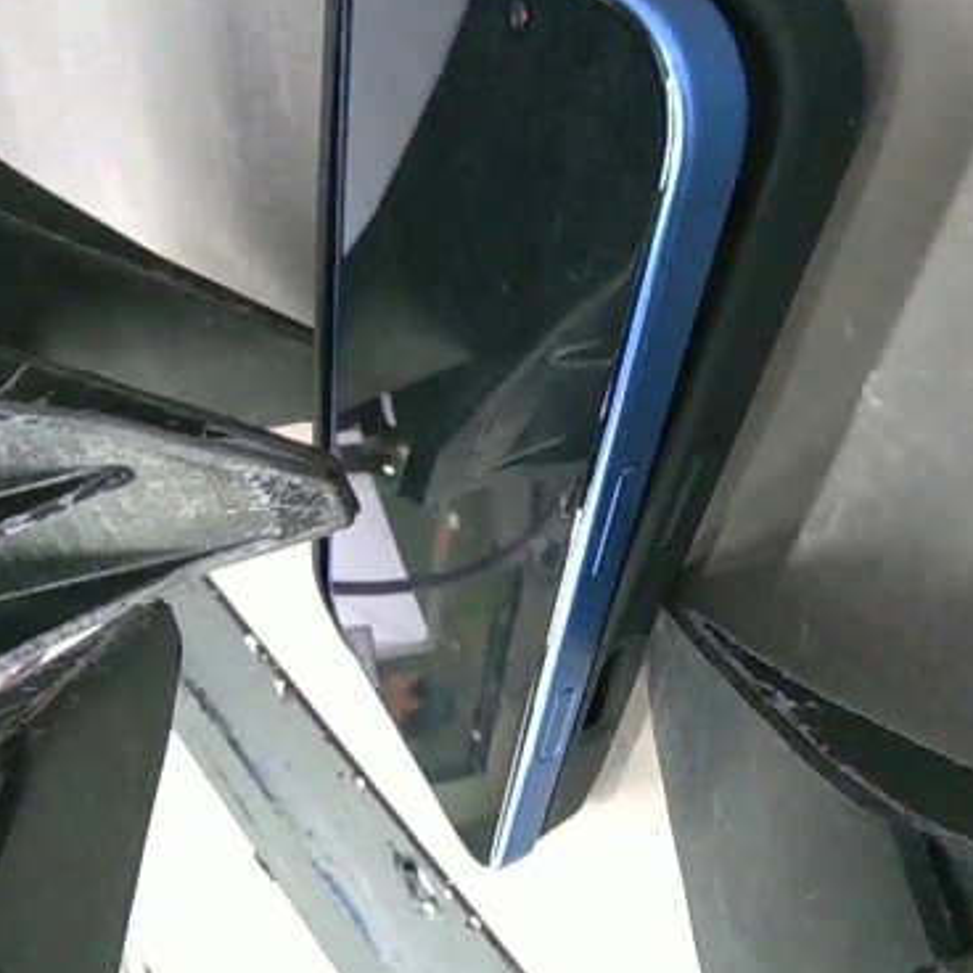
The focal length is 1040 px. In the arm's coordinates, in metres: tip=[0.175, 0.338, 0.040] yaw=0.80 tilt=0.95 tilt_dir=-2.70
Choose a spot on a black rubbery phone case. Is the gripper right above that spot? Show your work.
Black rubbery phone case: at (789, 14)
Going straight down, the gripper lands at: (469, 597)
Error right in the image ≈ 0.032 m
Error up in the image ≈ 0.084 m
Image right, in the arm's axes = (cos(yaw), sin(yaw)) = (cos(0.80), sin(0.80)) = (0.697, 0.717)
Image up, in the arm's axes = (-sin(yaw), cos(yaw)) = (-0.717, 0.697)
Move = error right × image right + error up × image up = 0.032 × (0.697, 0.717) + 0.084 × (-0.717, 0.697) = (-0.038, 0.081) m
Target = tip + move = (0.175, 0.338) + (-0.038, 0.081) = (0.137, 0.419) m
Distance to move = √((-0.038)² + 0.081²) = 0.089 m
Lined up (within 0.02 m)? 0.089 ≥ 0.02, so no
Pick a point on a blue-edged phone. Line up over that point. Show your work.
Blue-edged phone: at (535, 146)
Going straight down, the gripper lands at: (469, 597)
Error right in the image ≈ 0.011 m
Error up in the image ≈ 0.069 m
Image right, in the arm's axes = (cos(yaw), sin(yaw)) = (cos(0.80), sin(0.80)) = (0.697, 0.717)
Image up, in the arm's axes = (-sin(yaw), cos(yaw)) = (-0.717, 0.697)
Move = error right × image right + error up × image up = 0.011 × (0.697, 0.717) + 0.069 × (-0.717, 0.697) = (-0.042, 0.056) m
Target = tip + move = (0.175, 0.338) + (-0.042, 0.056) = (0.133, 0.394) m
Distance to move = √((-0.042)² + 0.056²) = 0.070 m
Lined up already (within 0.02 m)? 0.070 ≥ 0.02, so no
